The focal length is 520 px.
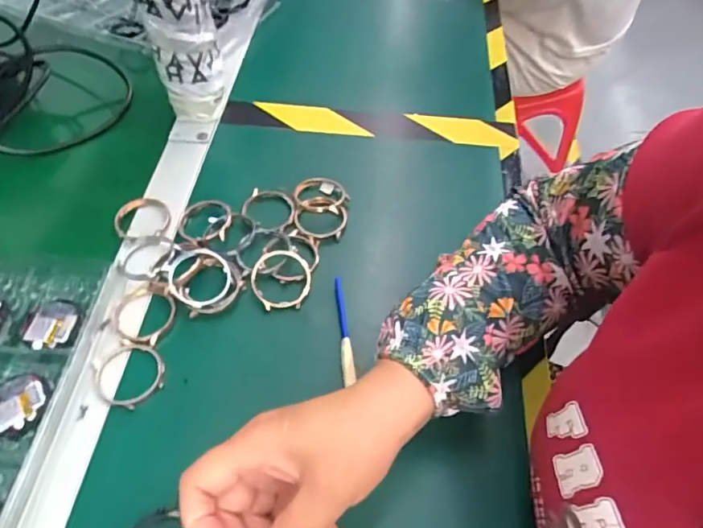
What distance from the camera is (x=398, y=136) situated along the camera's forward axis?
53.3cm

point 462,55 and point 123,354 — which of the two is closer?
point 123,354

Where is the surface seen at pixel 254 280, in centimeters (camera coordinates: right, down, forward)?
(-7.6, 1.3, 40.8)

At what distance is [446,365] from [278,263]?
17.8 centimetres

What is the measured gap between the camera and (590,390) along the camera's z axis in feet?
0.844

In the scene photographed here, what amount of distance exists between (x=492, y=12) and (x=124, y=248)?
0.642 meters

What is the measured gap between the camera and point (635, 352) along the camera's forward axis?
9.52 inches

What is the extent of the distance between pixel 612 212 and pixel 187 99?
0.395 meters

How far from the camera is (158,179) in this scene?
50.3 cm

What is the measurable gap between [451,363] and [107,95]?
0.587 m

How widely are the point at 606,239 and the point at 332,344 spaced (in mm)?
206

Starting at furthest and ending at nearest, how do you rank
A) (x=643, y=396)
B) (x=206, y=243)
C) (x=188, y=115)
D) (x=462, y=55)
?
1. (x=462, y=55)
2. (x=188, y=115)
3. (x=206, y=243)
4. (x=643, y=396)

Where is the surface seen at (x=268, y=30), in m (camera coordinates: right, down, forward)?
(-0.117, -0.329, 0.729)

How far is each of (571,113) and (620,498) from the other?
1212 millimetres

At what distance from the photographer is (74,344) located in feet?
1.224

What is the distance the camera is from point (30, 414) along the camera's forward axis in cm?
34.2

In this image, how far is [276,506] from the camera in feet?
0.925

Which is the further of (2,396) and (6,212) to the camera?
(6,212)

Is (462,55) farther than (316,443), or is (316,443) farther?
(462,55)

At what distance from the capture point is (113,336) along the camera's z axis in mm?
377

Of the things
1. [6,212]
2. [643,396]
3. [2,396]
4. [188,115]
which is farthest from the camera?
[6,212]

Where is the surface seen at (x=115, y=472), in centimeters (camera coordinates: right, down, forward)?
(-16.7, 14.7, 36.5)

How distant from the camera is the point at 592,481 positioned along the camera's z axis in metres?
0.244
